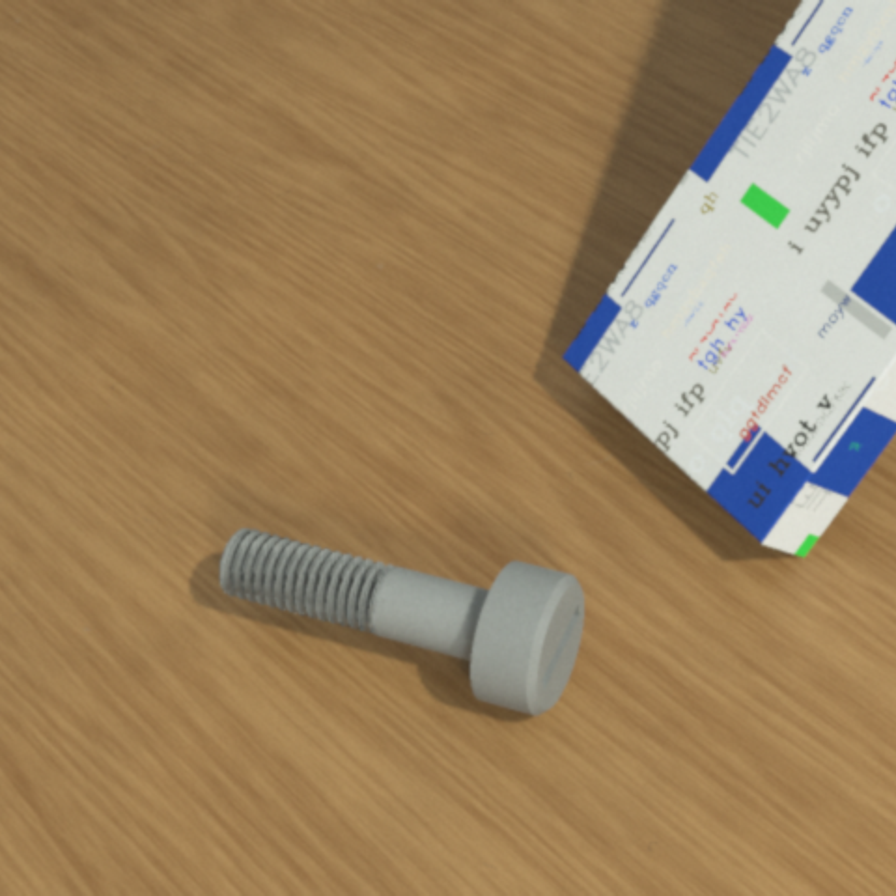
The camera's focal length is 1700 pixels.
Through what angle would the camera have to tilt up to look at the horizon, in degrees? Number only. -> 45
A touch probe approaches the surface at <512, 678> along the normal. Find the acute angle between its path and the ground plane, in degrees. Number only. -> 19
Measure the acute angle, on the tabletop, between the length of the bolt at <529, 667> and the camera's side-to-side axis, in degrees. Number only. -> 24
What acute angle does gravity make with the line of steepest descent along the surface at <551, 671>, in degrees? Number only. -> 0
